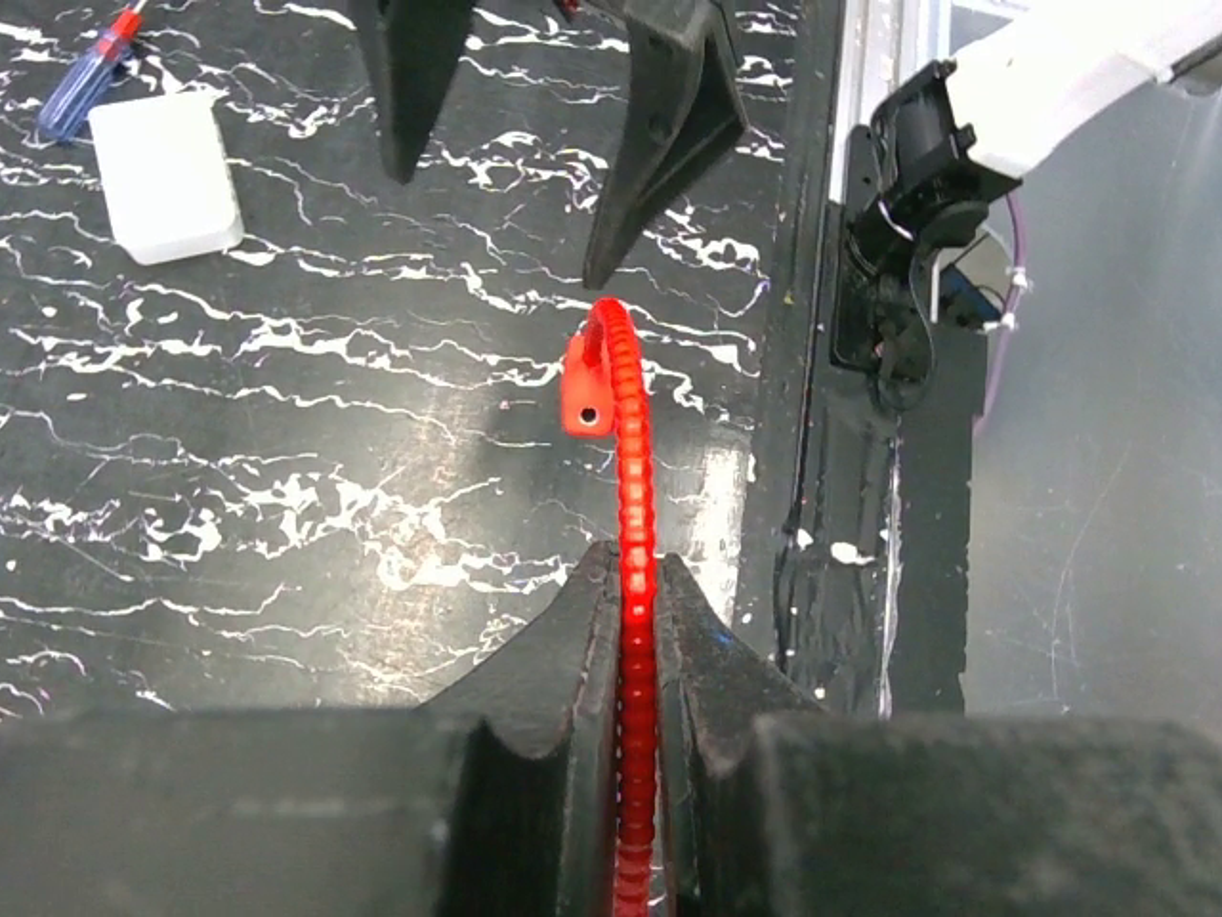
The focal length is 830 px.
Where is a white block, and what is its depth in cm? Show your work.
Position in the image: (161, 151)
Opposite edges: (103, 190), (226, 164)
Apparent size = √((226 − 103)² + (190 − 164)²) = 126 px
Real size ≈ 7.3 cm
Depth = focal length × real size ÷ apparent size = 830 × 7.3 ÷ 126 = 48.1 cm
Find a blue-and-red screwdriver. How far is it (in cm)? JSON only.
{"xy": [88, 77], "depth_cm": 52.8}
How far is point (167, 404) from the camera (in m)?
0.493
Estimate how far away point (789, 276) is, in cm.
58.8
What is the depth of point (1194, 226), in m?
0.660
